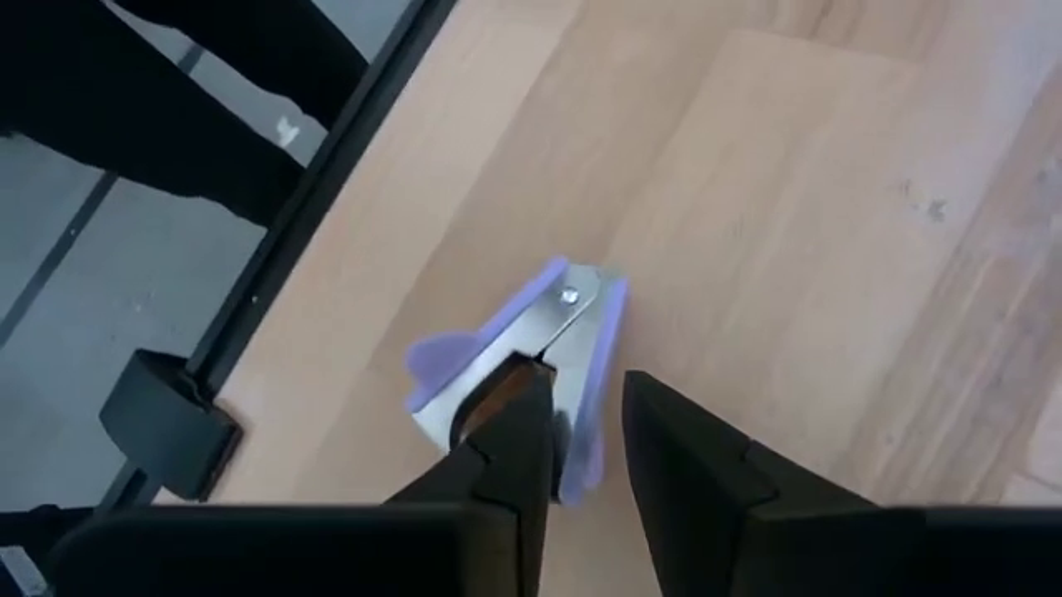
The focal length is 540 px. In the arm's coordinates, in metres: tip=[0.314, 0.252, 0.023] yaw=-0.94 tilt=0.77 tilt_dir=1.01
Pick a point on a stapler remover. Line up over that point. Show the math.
Stapler remover: pixel (596, 355)
Going straight down, the gripper lands at: (594, 399)
Gap right in the image ≈ 0.000 m
Gap up in the image ≈ 0.010 m
Image right, in the arm's axes = (cos(yaw), sin(yaw)) = (cos(-0.94), sin(-0.94)) = (0.590, -0.808)
Image up, in the arm's axes = (-sin(yaw), cos(yaw)) = (0.808, 0.590)
Move = gap right * image right + gap up * image up = 0.000 * (0.590, -0.808) + 0.010 * (0.808, 0.590) = (0.008, 0.006) m
Target = tip + move = (0.314, 0.252) + (0.008, 0.006) = (0.322, 0.258) m
Length of the move = sqrt(0.008^2 + 0.006^2) = 0.010 m
Lined up before moving (within 0.02 m)? 0.010 < 0.02, so yes
